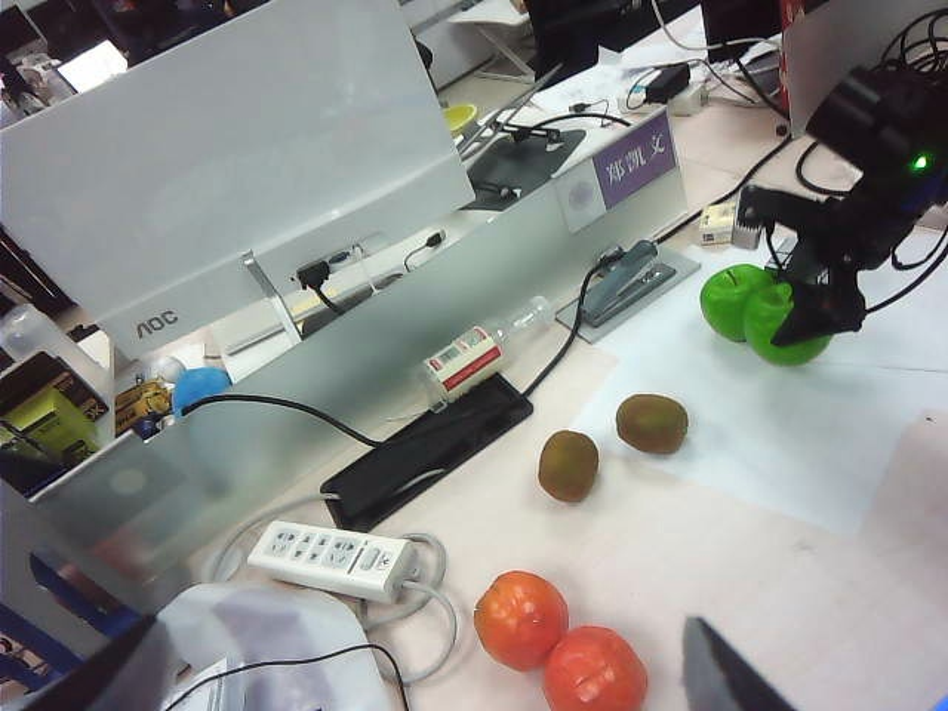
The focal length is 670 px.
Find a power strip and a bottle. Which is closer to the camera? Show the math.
Power strip: at (329, 556), depth ≈ 69.2 cm
Bottle: at (474, 357), depth ≈ 82.4 cm
Comparison: 69.2 < 82.4
Closer: power strip
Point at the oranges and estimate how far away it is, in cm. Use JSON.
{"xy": [519, 616], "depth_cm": 53.8}
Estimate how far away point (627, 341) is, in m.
0.825
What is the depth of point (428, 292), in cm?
82.3
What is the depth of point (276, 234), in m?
0.886
